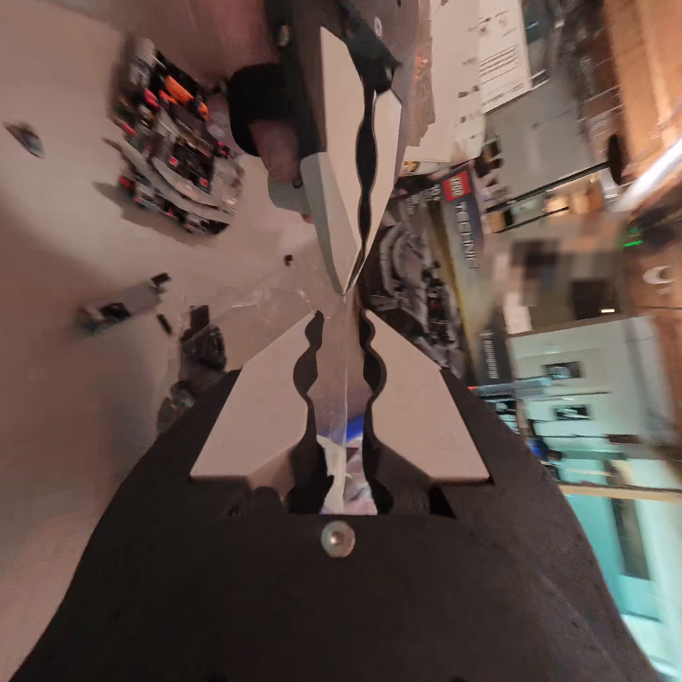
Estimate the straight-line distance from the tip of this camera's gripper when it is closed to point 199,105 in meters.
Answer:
0.342

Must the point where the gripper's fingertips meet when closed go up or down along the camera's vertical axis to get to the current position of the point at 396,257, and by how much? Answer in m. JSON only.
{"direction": "up", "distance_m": 0.152}

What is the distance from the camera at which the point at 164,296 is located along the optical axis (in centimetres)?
29.0

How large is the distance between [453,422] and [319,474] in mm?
48

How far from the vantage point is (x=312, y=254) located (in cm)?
51.3

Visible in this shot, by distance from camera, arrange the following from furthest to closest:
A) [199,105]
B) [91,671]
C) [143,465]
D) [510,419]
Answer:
1. [510,419]
2. [199,105]
3. [143,465]
4. [91,671]

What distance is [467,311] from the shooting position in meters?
0.507

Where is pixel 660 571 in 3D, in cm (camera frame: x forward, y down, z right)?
(482.4, 388.9, 538.6)

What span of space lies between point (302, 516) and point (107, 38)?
470mm

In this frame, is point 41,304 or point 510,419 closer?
point 41,304

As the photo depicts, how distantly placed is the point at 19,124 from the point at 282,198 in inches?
9.66

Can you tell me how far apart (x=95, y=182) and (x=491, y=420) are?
35.8 centimetres

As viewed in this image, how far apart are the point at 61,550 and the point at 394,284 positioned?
0.552 meters

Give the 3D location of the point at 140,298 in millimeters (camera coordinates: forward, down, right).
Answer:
(266, -39, -186)

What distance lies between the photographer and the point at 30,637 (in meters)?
0.181

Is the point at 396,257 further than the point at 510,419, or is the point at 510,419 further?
the point at 510,419

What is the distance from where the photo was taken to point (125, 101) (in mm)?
278

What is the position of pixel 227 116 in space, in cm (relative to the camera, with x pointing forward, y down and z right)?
(16.0, -12.5, -6.3)

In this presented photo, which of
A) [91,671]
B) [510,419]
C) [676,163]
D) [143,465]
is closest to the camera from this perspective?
[91,671]

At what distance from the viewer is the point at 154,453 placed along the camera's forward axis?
0.068m

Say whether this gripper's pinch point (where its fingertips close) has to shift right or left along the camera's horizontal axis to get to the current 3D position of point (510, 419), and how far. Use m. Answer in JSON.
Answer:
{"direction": "right", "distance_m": 2.798}

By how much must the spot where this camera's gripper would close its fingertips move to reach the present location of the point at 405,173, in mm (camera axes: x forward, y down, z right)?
(353, -281, 113)

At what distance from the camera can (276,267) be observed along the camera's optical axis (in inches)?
16.99

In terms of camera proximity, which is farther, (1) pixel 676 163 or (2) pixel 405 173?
(1) pixel 676 163

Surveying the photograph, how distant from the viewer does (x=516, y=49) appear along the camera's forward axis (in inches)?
18.97

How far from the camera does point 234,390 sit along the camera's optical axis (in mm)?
85

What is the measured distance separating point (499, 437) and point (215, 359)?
0.154 metres
